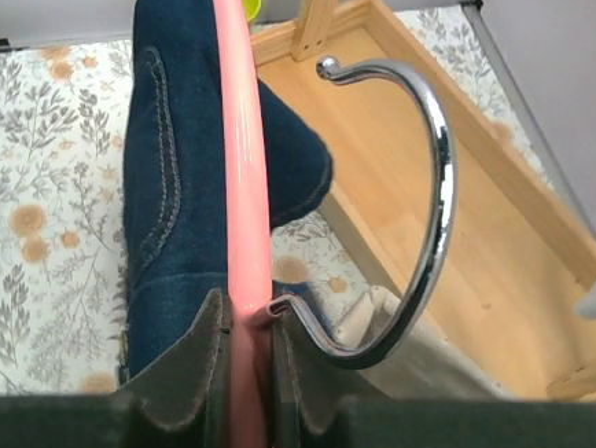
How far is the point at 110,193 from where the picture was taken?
623mm

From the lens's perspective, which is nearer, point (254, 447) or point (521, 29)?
point (254, 447)

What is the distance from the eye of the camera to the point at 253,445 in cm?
11.2

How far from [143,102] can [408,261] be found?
429mm

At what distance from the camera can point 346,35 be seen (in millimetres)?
778

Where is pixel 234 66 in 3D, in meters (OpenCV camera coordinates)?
(-0.020, -0.048, 0.166)

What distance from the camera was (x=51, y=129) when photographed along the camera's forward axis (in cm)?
65.1

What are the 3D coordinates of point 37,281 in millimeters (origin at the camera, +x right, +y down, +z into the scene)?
(-282, 62, 564)

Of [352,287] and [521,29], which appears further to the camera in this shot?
[521,29]

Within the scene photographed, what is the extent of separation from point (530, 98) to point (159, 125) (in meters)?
0.686

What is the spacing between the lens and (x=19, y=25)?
73.0cm

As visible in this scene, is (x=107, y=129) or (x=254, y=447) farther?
(x=107, y=129)

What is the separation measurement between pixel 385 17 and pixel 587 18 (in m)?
0.245

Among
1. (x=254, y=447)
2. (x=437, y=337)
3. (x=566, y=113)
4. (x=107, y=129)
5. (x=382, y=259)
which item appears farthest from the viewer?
(x=566, y=113)

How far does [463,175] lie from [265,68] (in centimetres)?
29.6

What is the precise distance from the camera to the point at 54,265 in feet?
1.885

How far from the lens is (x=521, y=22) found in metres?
0.792

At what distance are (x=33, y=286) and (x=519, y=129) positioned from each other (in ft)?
2.142

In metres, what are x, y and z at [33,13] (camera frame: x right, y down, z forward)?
(-0.364, -0.290, 0.718)

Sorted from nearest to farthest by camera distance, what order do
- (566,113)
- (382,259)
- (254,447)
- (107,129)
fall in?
(254,447), (382,259), (107,129), (566,113)

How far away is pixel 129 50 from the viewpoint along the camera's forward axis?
0.725 meters

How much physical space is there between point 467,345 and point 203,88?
452mm

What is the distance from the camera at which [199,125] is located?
0.256 m
